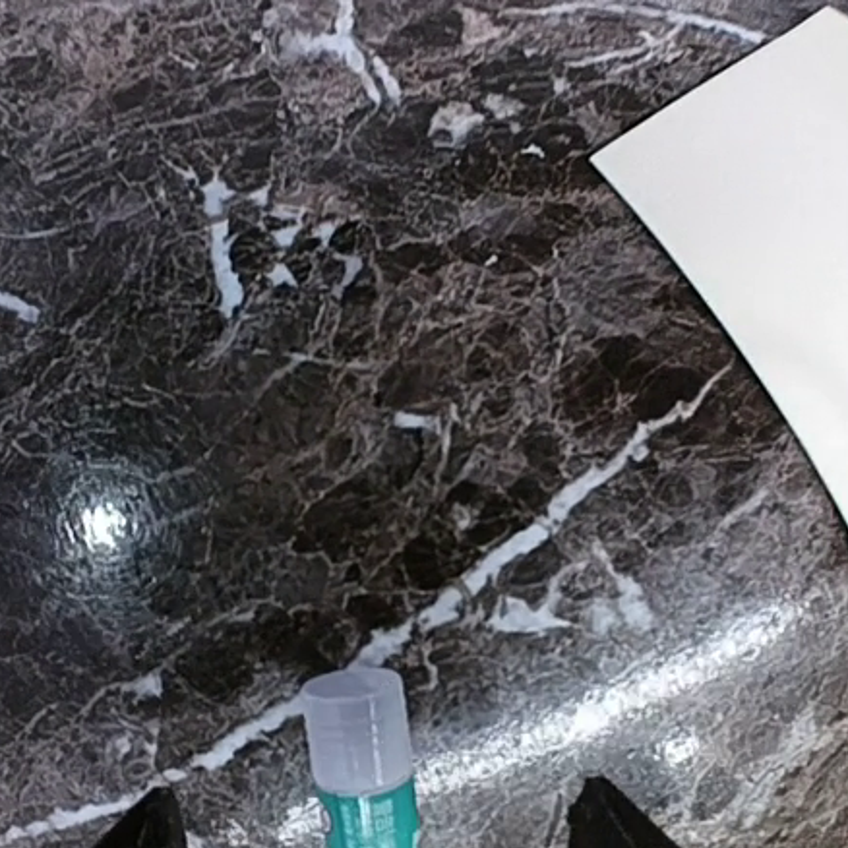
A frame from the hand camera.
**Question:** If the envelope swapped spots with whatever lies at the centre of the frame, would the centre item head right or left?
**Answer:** right

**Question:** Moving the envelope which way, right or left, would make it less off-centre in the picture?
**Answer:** left

